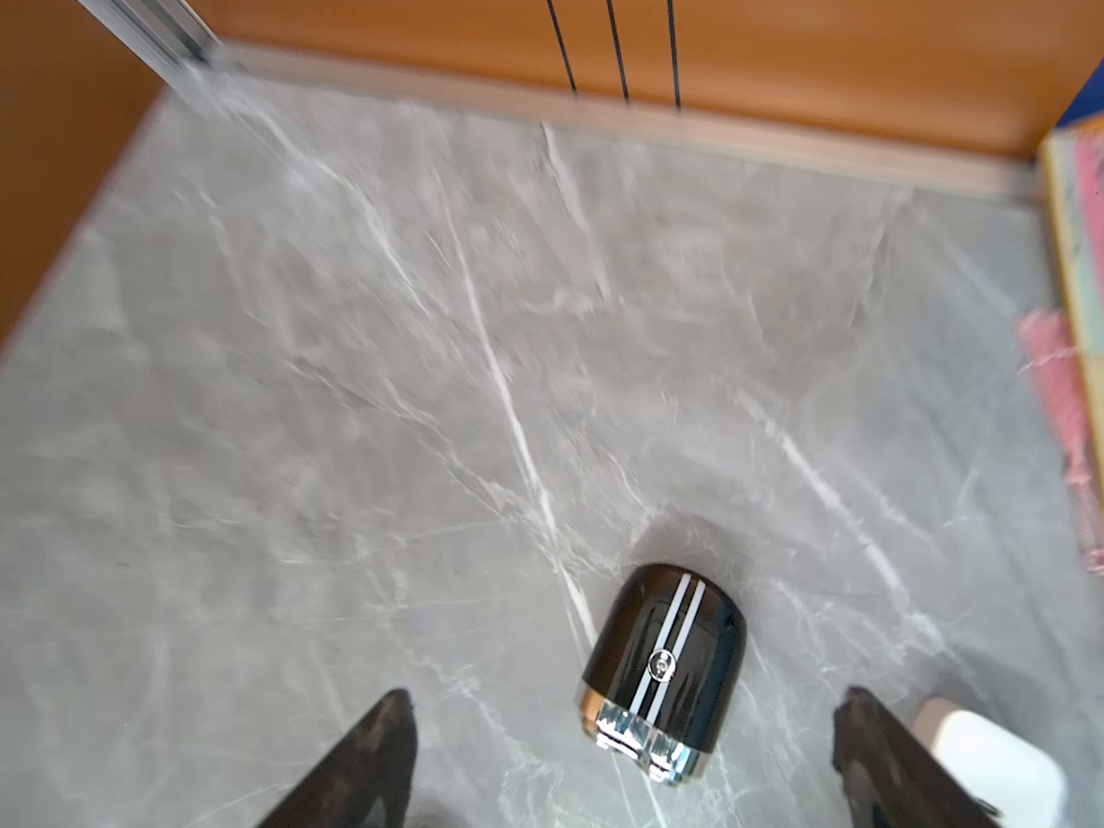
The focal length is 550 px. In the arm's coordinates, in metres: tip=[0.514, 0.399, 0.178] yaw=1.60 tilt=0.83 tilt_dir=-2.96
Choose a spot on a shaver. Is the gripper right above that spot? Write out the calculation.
Shaver: at (661, 656)
Going straight down, the gripper lands at: (683, 668)
Offset right in the picture ≈ -0.009 m
Offset up in the picture ≈ 0.003 m
Picture right, in the arm's axes = (cos(yaw), sin(yaw)) = (cos(1.60), sin(1.60)) = (-0.029, 1.000)
Picture up, in the arm's axes = (-sin(yaw), cos(yaw)) = (-1.000, -0.029)
Move = offset right · picture right + offset up · picture up = -0.009 · (-0.029, 1.000) + 0.003 · (-1.000, -0.029) = (-0.003, -0.009) m
Target = tip + move = (0.514, 0.399) + (-0.003, -0.009) = (0.511, 0.390) m
Distance to move = √((-0.003)² + (-0.009)²) = 0.009 m
Lined up (within 0.02 m)? 0.009 < 0.02, so yes
